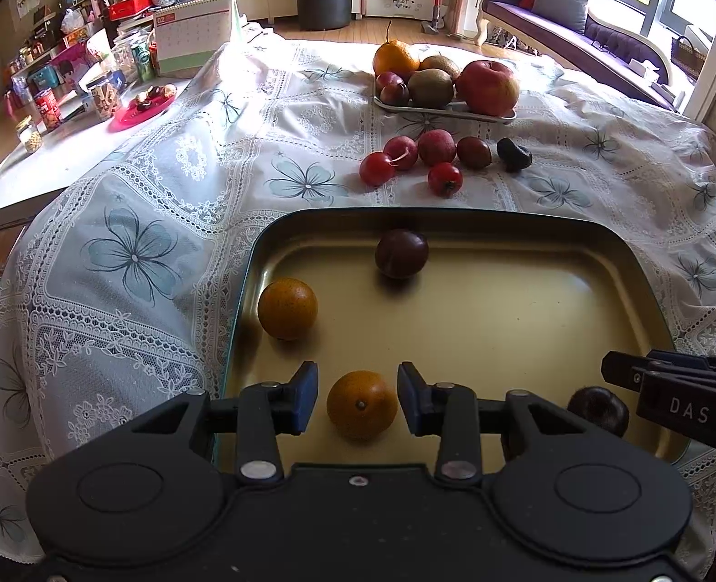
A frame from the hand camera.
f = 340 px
| the glossy dark purple plum at x=400, y=252 z-depth | 22.9 centimeters |
| camera-nearest of point x=342, y=403 and point x=173, y=38 | point x=342, y=403 |
| proximity winner point x=354, y=168 vs the small dimpled orange citrus at x=362, y=403 | the small dimpled orange citrus at x=362, y=403 |
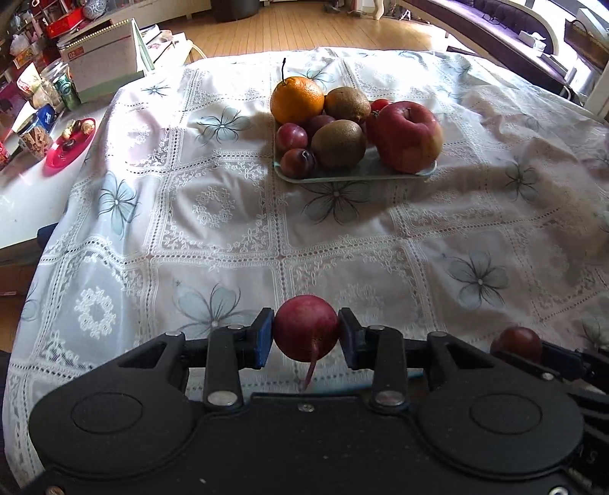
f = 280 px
| the round red radish-like fruit at x=305, y=330 z-depth | 12.9 centimeters |
| camera-nearest of the pale green fruit tray at x=365, y=176 and point x=175, y=350 | point x=175, y=350 |
| proximity winner point x=354, y=71 vs point x=341, y=238 | point x=341, y=238 |
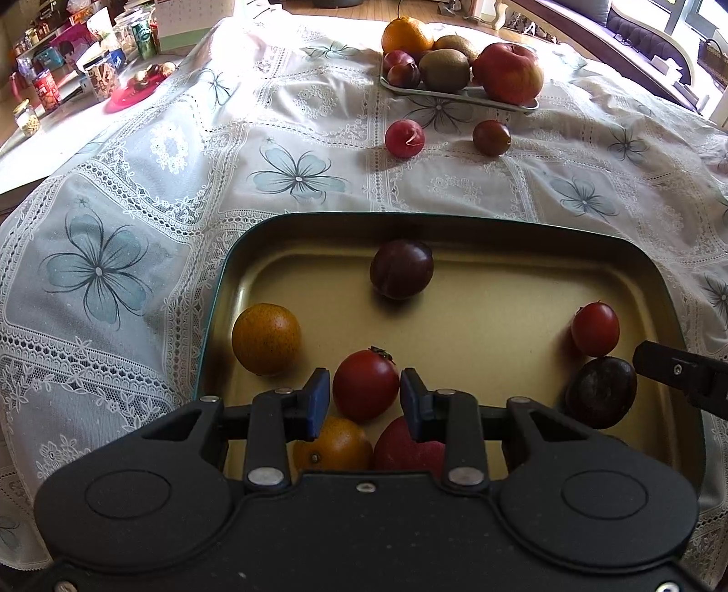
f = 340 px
| the gold tray at x=501, y=283 z-depth | 21.9 centimeters |
| camera-nearest of point x=415, y=315 and point x=339, y=113 | point x=415, y=315 |
| proximity winner point x=287, y=22 vs point x=335, y=6 | point x=287, y=22 |
